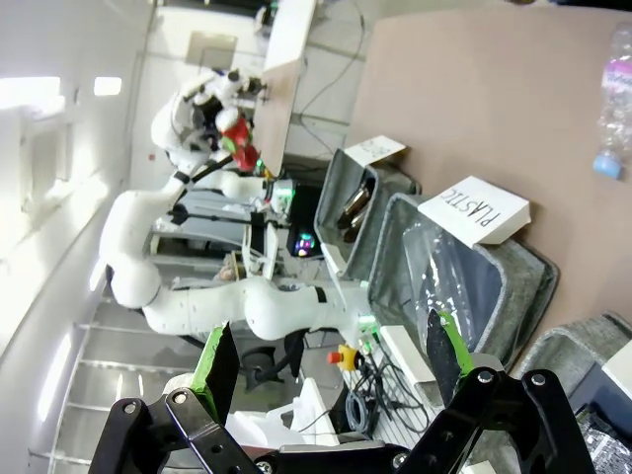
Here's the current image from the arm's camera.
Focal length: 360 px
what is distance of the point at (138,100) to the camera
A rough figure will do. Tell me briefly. Close to 16ft.
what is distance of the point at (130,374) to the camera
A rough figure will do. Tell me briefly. Close to 9ft.
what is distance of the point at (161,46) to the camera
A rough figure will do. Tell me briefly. Close to 15ft.
